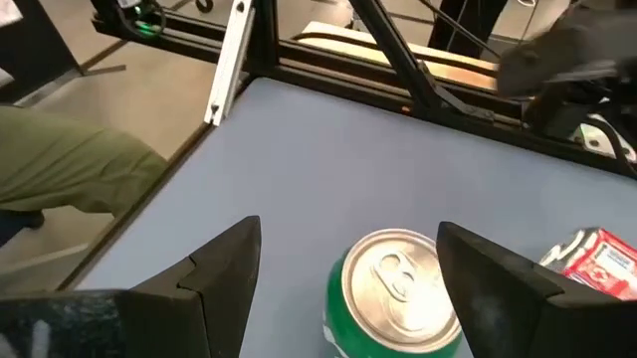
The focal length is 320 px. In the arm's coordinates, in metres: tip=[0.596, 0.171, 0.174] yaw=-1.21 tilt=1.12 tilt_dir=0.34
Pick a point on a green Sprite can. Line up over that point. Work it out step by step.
Green Sprite can: at (390, 318)
Going straight down, the gripper lands at: (340, 288)
Offset right in the picture ≈ 0.020 m
Offset up in the picture ≈ -0.012 m
Picture right, in the arm's axes = (cos(yaw), sin(yaw)) = (cos(-1.21), sin(-1.21)) = (0.353, -0.936)
Picture up, in the arm's axes = (-sin(yaw), cos(yaw)) = (0.936, 0.353)
Move = offset right * picture right + offset up * picture up = 0.020 * (0.353, -0.936) + (-0.012) * (0.936, 0.353) = (-0.004, -0.023) m
Goal = tip + move = (0.596, 0.171) + (-0.004, -0.023) = (0.592, 0.148) m
Distance to move = sqrt((-0.004)^2 + (-0.023)^2) = 0.023 m
Lined up before the move (within 0.02 m)? 0.023 >= 0.02, so no
